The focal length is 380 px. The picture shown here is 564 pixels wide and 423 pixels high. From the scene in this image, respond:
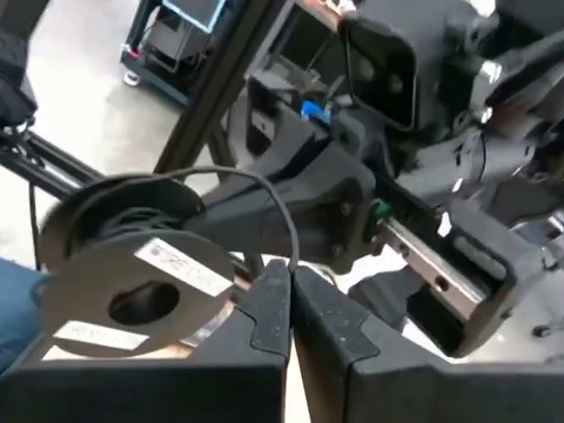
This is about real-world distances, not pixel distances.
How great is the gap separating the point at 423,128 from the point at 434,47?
3.5 centimetres

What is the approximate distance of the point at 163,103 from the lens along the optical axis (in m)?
2.32

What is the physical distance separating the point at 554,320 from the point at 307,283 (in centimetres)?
406.8

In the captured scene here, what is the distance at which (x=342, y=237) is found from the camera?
6.78 inches

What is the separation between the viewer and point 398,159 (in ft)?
0.57

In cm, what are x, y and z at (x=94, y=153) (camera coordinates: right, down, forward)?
(-86.5, -26.8, 168.8)

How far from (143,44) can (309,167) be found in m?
2.42

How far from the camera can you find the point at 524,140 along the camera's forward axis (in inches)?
8.69

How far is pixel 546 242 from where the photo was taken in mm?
3465

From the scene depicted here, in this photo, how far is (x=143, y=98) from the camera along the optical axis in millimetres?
2247

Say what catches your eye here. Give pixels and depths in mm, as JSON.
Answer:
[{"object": "black spool", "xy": [141, 288], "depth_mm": 124}]

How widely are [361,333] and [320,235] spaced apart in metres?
0.11

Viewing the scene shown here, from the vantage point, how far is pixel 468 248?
146mm

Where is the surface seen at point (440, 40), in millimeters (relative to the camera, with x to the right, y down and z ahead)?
(58, -63, 143)

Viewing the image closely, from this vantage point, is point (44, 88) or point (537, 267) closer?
point (537, 267)

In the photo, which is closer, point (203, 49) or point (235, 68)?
point (235, 68)

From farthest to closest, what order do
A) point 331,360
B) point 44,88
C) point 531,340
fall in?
point 531,340 → point 44,88 → point 331,360

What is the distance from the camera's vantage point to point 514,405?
0.125ft
